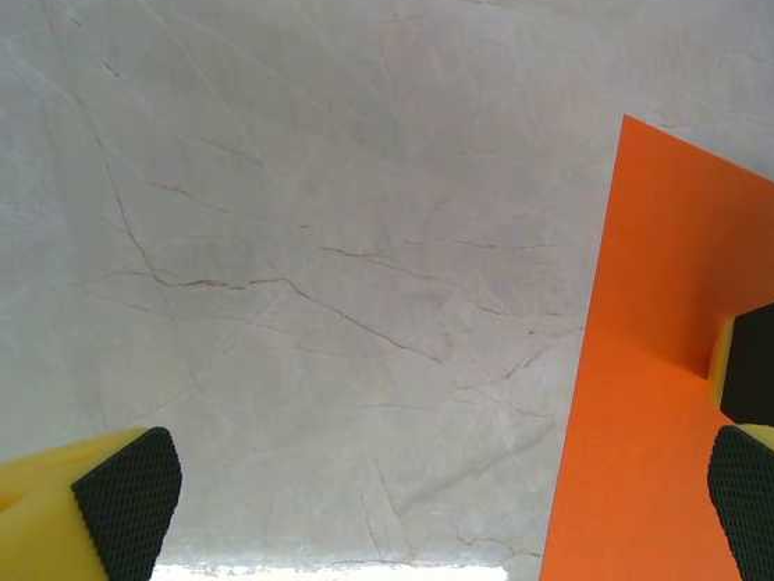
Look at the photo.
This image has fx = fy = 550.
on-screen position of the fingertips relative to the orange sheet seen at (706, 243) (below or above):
below
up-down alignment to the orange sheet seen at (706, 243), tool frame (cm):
down by 3.1
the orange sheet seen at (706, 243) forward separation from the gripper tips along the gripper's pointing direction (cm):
14.9
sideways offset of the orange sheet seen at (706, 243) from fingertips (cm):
right by 11.8
